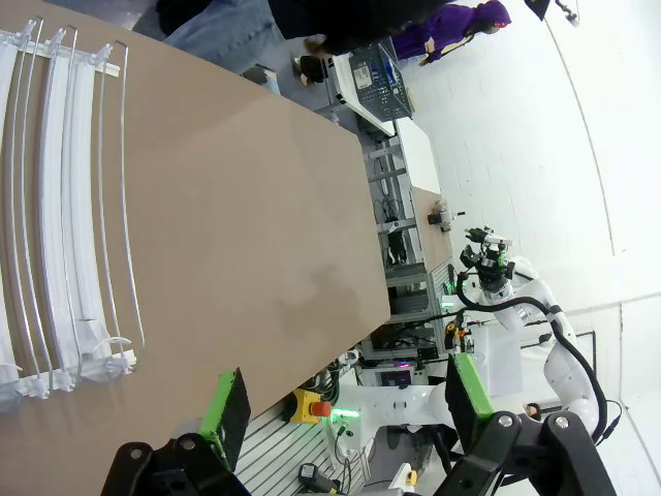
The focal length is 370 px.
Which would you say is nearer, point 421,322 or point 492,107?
point 421,322

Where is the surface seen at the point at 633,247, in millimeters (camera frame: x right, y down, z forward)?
(3255, -72, 3101)

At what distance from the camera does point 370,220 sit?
112.8 centimetres

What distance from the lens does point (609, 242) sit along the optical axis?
3241 millimetres

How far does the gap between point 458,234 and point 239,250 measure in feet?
11.538

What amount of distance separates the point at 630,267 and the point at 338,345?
13.045ft

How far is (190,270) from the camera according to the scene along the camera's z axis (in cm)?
48.7

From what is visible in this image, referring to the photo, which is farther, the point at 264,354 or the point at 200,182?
the point at 264,354

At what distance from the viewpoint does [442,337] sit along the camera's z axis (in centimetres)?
262.2

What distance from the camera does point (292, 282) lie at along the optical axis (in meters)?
0.710

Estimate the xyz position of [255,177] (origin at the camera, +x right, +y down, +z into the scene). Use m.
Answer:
(-0.133, -0.137, 0.649)

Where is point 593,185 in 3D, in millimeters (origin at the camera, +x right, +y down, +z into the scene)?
(2786, -728, 3257)

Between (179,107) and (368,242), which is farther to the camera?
(368,242)

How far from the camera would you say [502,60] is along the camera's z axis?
350.3 centimetres

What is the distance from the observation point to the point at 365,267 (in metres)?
1.038

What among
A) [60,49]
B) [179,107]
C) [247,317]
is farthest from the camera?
[247,317]

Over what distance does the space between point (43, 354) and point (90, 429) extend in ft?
0.316

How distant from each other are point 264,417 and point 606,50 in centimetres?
461.3

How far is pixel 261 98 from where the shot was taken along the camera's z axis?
2.290 ft

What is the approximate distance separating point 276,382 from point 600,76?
4.386 m

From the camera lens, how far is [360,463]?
1.108 m

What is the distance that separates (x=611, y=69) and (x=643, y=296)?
98.51 inches

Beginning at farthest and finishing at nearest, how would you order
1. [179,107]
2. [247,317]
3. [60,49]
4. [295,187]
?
[295,187] → [247,317] → [179,107] → [60,49]
